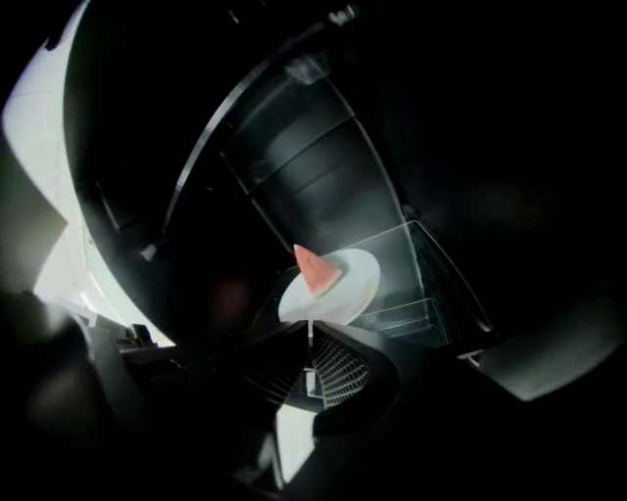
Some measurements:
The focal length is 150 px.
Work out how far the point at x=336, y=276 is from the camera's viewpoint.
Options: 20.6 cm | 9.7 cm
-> 20.6 cm
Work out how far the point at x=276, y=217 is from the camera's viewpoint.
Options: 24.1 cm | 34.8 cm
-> 34.8 cm
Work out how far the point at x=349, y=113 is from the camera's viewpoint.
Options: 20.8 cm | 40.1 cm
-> 20.8 cm
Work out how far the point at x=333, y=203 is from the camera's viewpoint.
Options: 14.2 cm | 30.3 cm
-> 30.3 cm
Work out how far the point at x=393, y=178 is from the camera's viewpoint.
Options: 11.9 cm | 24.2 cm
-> 24.2 cm
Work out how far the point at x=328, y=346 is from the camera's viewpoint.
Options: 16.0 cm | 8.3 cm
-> 8.3 cm
